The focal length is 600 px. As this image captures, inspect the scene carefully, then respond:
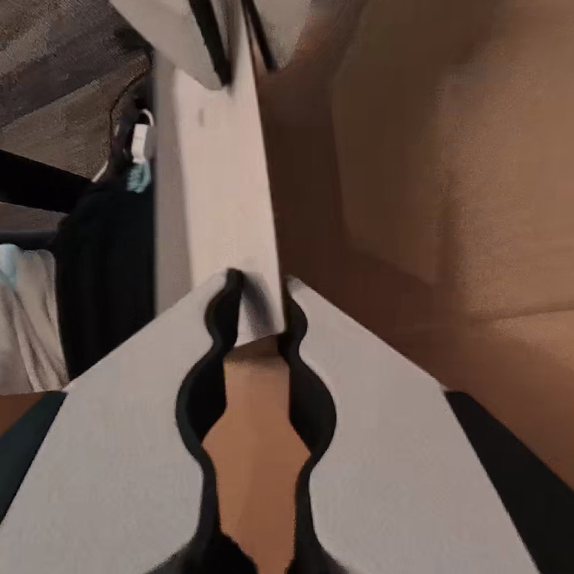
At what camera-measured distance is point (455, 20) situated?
0.157 meters

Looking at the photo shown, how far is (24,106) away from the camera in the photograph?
1.843 metres

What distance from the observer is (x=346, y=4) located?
0.180 metres

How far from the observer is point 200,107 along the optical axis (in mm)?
175

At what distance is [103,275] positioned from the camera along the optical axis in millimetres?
430

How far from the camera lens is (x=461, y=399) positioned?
0.307 ft
